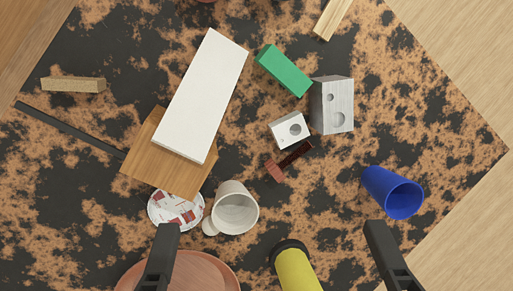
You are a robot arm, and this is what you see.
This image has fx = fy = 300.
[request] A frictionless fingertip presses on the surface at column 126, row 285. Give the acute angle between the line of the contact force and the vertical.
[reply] 39 degrees
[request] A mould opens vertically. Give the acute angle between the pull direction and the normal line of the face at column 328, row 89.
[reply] 0 degrees
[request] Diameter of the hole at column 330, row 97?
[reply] 0.5 inches
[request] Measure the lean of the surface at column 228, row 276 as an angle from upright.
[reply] 49 degrees
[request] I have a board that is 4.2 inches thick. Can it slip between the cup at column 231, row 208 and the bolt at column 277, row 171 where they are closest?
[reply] No
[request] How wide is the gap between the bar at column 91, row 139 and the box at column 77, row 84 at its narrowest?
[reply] 1.9 inches
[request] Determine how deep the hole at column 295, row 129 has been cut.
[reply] 1.1 inches
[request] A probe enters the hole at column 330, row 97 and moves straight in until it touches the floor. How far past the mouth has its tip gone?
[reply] 0.3 inches
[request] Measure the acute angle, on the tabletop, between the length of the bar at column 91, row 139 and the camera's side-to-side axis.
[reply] 33 degrees
